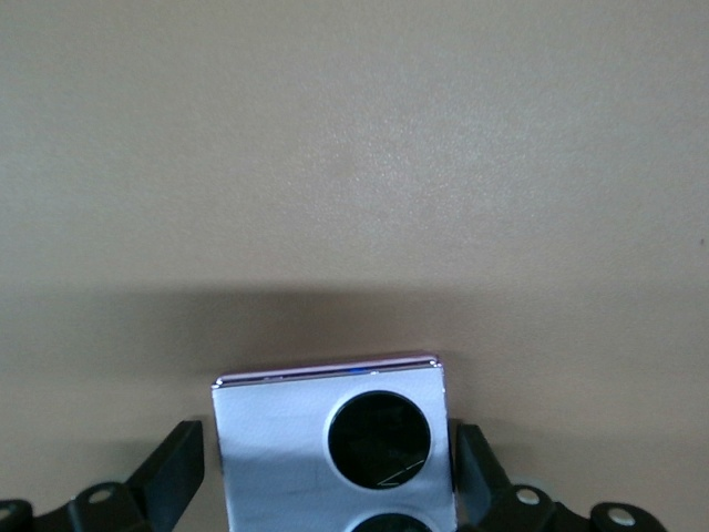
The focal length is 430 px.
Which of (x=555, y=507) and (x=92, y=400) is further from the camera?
(x=92, y=400)

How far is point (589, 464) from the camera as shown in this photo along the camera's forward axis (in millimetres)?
149

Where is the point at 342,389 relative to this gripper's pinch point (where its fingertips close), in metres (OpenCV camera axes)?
(0.006, -0.025, -0.030)

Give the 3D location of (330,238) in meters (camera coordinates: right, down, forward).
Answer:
(-0.009, -0.011, 0.145)

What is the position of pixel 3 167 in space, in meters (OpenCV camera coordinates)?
(-0.120, -0.035, 0.144)

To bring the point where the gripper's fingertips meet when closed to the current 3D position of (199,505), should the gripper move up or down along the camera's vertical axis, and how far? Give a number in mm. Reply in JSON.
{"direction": "down", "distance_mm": 21}

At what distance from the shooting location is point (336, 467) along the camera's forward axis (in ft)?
0.442

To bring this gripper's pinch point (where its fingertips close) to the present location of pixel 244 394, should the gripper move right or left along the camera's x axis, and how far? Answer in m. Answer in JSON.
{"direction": "left", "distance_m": 0.025}

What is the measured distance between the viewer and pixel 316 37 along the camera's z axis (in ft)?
0.465

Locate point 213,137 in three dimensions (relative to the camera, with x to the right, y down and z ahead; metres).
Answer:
(-0.049, -0.045, 0.144)

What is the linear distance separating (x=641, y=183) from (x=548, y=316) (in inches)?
2.15

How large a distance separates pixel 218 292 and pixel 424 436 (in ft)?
0.271

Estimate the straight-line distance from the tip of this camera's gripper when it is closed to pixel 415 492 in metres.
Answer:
0.042

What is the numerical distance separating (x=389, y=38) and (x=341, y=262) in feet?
0.249

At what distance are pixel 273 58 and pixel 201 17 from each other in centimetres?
2.7

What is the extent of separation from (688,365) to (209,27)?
19.9 cm

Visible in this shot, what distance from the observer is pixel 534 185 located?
0.144 meters

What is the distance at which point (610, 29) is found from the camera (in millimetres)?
141

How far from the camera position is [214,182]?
0.474ft

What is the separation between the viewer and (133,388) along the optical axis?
0.148 m

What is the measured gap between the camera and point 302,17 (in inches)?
5.57

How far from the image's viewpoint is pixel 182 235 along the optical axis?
0.145 meters

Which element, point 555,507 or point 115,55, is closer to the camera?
point 555,507

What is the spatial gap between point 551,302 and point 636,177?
0.166 feet
